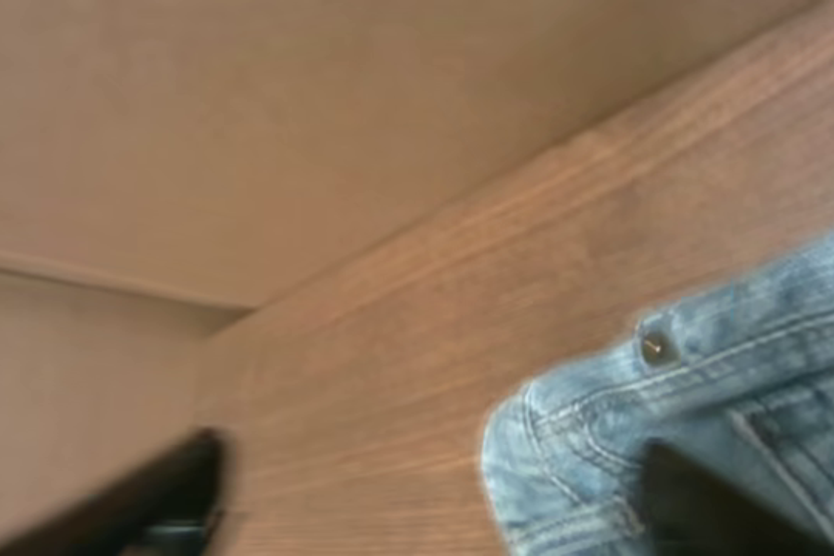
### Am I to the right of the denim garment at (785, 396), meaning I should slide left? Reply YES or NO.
NO.

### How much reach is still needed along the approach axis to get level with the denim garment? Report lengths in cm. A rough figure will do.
9

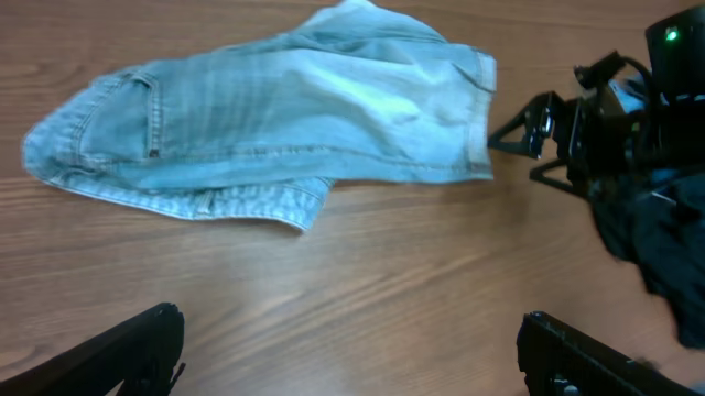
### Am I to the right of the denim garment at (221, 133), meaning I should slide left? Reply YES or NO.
YES.

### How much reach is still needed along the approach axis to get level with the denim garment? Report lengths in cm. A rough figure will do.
27

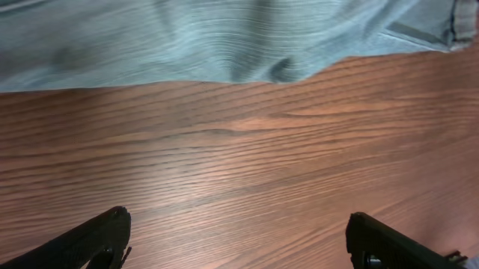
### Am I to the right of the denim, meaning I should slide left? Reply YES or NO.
YES.

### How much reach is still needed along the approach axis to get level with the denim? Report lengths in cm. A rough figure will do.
9

